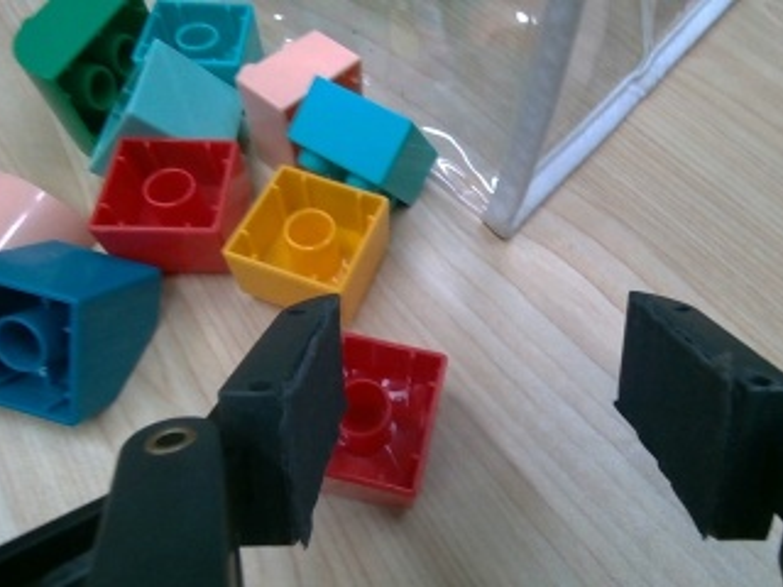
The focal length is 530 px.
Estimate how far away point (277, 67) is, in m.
0.15
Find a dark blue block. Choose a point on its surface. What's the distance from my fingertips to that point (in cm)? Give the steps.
Where the fingertips would meet: pixel (482, 324), depth ≈ 11.2 cm
Dark blue block: pixel (40, 324), depth ≈ 11.7 cm
Ahead = object depth - fingertip depth = 11.7 - 11.2 = 0.5 cm
Right of the fingertips ≈ -9.7 cm
Down from the fingertips ≈ 0.0 cm
Straight-line distance = sqrt(ahead^2 + right^2 + down^2) = sqrt(0.5^2 + (-9.7)^2 + 0.0^2) = 9.7 cm
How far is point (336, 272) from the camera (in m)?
0.14
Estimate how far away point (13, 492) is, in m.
0.12
